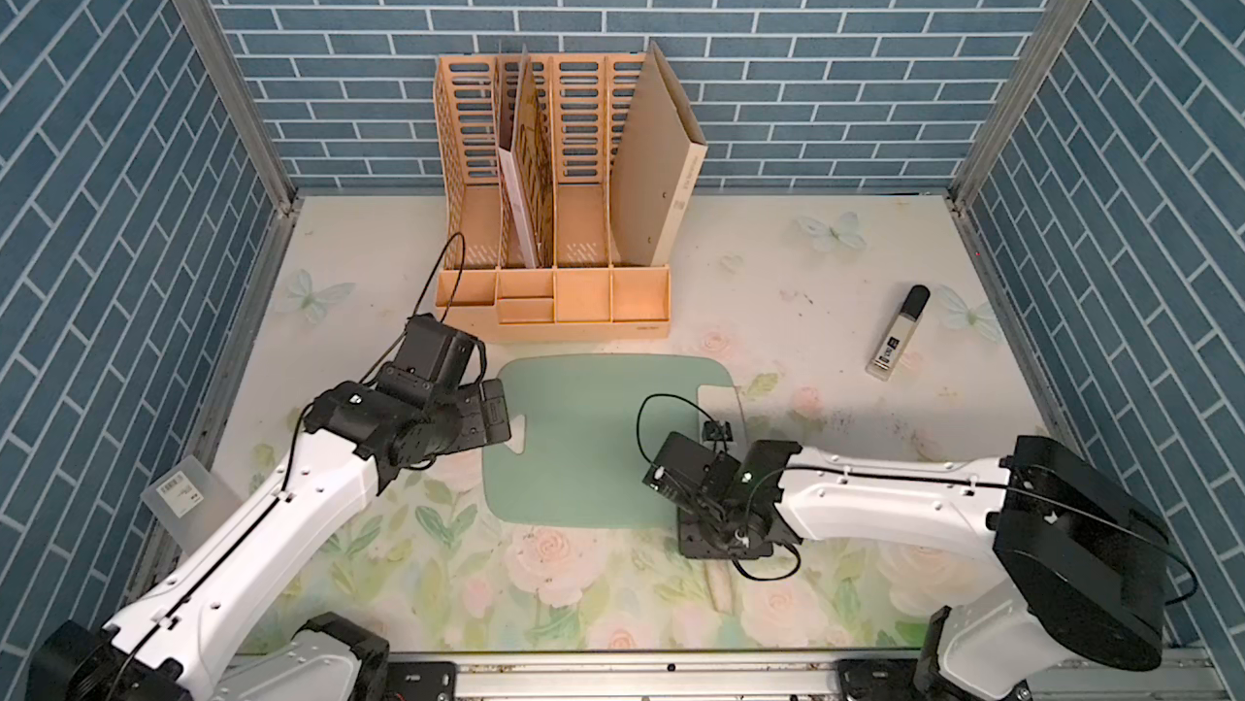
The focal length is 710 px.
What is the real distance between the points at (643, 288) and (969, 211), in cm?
66.4
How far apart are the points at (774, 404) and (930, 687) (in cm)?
37.8
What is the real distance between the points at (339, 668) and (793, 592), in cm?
49.9
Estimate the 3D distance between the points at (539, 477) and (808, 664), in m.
0.371
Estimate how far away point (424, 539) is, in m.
0.866
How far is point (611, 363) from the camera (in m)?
1.027
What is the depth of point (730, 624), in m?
0.805
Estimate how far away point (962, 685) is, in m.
0.631
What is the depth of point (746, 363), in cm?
102.3
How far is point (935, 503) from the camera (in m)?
0.503
